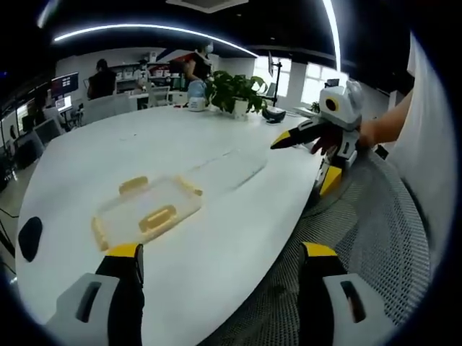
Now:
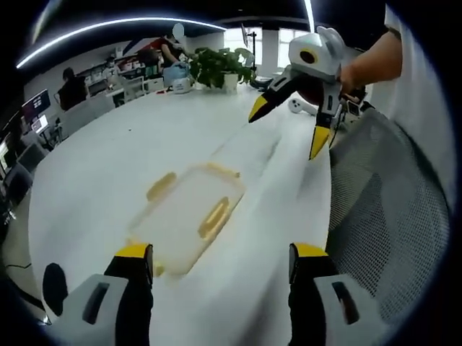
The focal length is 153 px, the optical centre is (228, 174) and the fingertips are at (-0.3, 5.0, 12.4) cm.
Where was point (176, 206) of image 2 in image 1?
[139, 204]
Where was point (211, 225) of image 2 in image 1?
[153, 224]
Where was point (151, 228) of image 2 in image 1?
[114, 215]
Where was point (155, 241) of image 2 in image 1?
[112, 225]
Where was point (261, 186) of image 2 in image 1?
[217, 206]
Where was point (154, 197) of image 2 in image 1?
[125, 191]
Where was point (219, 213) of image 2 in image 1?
[161, 217]
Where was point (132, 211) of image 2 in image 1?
[106, 198]
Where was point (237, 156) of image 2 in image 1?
[209, 177]
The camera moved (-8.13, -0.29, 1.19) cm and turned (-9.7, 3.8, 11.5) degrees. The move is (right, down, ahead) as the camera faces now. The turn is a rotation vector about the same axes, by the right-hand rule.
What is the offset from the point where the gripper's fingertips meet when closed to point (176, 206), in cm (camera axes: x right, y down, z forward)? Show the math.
Match in image 1: (139, 204)
Lens distortion: too large to triangulate
Estimated depth ≈ 21.5 cm
Right of the camera ≈ -7.7 cm
Down from the camera ≈ 4.7 cm
From the fingertips = (right, down, depth) - fingertips = (-7.7, 4.7, 21.5) - (-0.3, 5.0, 12.4) = (-7.4, -0.3, 9.1) cm
If I closed now, would that point be between the fingertips? no
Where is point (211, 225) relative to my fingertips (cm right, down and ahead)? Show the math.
Match in image 1: (153, 224)
Lens distortion: too large to triangulate
Estimated depth ≈ 17.0 cm
Right of the camera ≈ -1.9 cm
Down from the camera ≈ 5.9 cm
From the fingertips = (right, down, depth) - fingertips = (-1.9, 5.9, 17.0) - (-0.3, 5.0, 12.4) = (-1.6, 0.9, 4.6) cm
If I closed now, would that point be between the fingertips? no
